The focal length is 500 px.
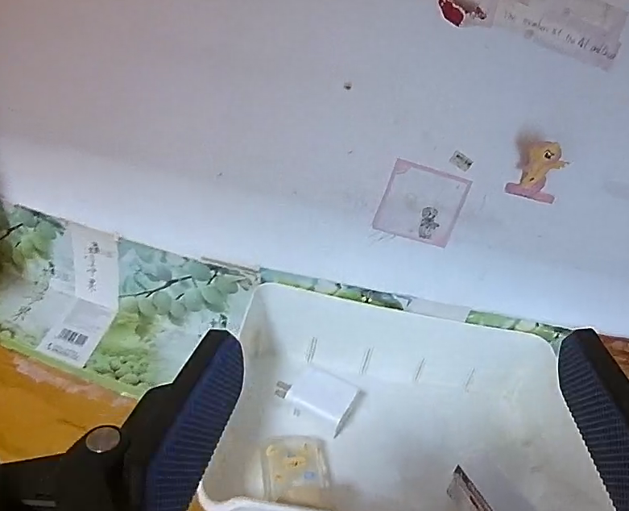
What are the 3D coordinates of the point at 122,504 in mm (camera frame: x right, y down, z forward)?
(-33, 41, 71)

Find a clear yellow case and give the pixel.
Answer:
(295, 467)

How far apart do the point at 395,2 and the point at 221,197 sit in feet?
0.75

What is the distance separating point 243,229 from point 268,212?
3.1cm

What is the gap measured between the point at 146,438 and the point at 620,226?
0.48 meters

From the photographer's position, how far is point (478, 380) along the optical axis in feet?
1.70

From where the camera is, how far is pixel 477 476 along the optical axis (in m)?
0.42

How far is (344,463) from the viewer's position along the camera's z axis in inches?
16.52

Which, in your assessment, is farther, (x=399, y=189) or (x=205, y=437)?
(x=399, y=189)

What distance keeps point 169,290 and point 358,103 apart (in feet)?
0.89

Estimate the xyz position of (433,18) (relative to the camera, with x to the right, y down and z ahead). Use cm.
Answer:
(9.1, -18.8, 35.2)

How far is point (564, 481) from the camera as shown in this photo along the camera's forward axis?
372mm

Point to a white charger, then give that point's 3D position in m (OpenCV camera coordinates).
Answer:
[324, 392], at (0.007, 0.127, 0.449)

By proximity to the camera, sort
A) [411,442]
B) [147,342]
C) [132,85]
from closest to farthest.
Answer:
[132,85] → [411,442] → [147,342]

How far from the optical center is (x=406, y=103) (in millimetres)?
390

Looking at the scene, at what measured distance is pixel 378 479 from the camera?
40.9cm

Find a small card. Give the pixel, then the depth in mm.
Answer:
(476, 497), 365 mm

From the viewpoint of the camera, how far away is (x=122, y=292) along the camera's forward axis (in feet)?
1.69

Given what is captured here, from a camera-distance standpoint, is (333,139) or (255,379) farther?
(255,379)

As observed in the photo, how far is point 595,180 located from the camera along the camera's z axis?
0.40 meters
